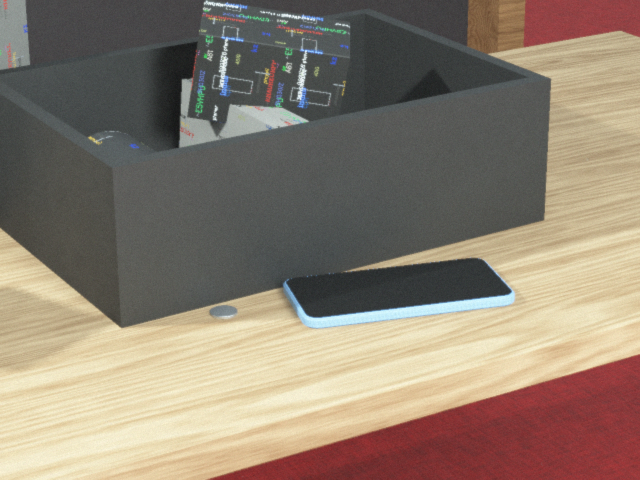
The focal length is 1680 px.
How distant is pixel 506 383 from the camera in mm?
1145

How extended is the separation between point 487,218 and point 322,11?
0.792m

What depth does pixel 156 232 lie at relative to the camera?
1170mm

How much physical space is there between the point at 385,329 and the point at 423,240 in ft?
0.477

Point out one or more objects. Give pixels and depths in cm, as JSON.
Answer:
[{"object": "box", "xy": [268, 62], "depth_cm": 132.8}]

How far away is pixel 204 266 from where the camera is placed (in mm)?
1201

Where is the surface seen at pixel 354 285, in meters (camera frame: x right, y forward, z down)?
(0.025, 1.227, 0.033)

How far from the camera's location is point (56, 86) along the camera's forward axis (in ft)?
4.488

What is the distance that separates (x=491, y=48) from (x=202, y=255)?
149.8 cm

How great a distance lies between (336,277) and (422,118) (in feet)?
0.452

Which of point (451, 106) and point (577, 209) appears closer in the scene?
point (451, 106)

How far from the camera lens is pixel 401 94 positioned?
148.4 cm

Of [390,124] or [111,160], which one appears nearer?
[111,160]

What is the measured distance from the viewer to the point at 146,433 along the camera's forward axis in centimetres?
104.0

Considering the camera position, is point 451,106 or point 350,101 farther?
point 350,101

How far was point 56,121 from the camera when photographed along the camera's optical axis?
122.8 cm

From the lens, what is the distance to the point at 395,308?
1.189 m

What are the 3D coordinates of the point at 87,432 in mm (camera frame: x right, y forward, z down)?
(-144, 1041, 119)
